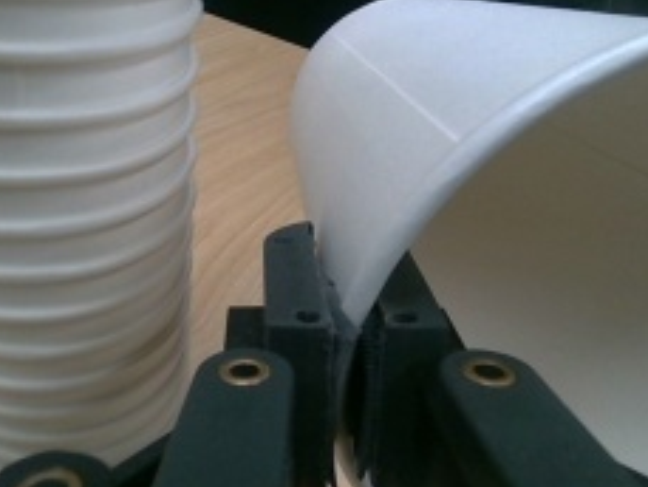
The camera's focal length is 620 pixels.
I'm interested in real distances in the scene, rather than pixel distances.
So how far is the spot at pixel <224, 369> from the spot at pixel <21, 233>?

9.2 cm

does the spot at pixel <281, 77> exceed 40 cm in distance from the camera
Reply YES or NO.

YES

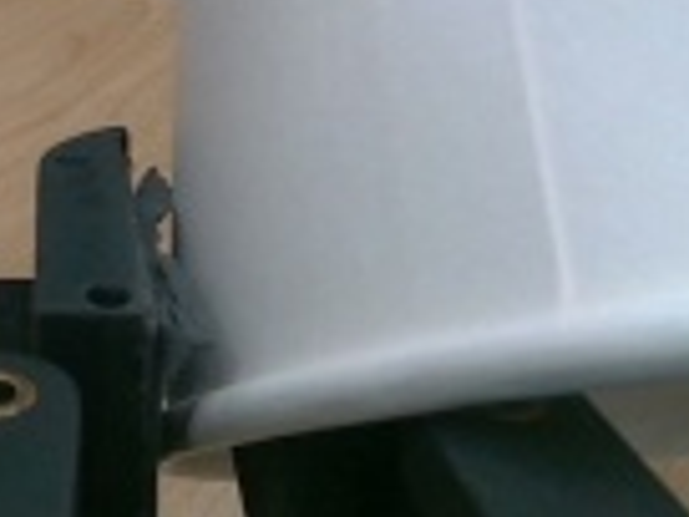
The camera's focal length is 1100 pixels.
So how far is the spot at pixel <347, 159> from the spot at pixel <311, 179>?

0.4 cm

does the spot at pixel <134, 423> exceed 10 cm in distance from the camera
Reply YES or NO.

NO

